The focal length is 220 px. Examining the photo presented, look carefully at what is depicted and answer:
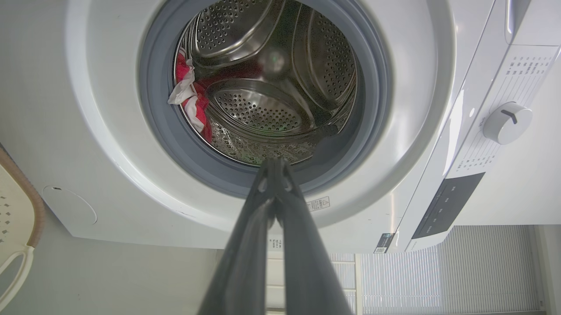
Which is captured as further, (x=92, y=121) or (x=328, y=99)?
(x=328, y=99)

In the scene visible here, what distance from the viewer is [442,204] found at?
38.4 centimetres

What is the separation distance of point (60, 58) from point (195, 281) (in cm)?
126.7

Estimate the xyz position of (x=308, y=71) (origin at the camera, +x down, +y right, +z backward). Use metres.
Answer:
(-0.241, 0.086, -0.645)

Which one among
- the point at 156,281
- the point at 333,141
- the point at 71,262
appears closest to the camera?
the point at 333,141

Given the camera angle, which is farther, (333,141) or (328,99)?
(328,99)

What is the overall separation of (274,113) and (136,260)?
69.8cm

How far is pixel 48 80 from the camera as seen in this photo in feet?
0.911

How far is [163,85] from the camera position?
32.2 cm

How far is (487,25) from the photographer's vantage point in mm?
229

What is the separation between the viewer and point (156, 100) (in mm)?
310

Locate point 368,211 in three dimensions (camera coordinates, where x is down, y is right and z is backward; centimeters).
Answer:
(10.7, 15.8, -38.2)

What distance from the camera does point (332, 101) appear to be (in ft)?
2.259

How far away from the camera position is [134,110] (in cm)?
32.0

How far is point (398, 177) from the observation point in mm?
344

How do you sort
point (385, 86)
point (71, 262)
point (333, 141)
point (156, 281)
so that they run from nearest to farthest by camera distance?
1. point (385, 86)
2. point (333, 141)
3. point (71, 262)
4. point (156, 281)

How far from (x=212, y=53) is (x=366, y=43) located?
511 mm

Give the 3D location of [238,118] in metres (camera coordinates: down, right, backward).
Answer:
(-0.112, -0.138, -0.727)

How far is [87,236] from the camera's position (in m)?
0.469

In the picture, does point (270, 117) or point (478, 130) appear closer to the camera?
point (478, 130)

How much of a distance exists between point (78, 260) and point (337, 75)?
0.858 metres

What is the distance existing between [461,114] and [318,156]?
221 millimetres

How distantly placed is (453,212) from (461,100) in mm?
245
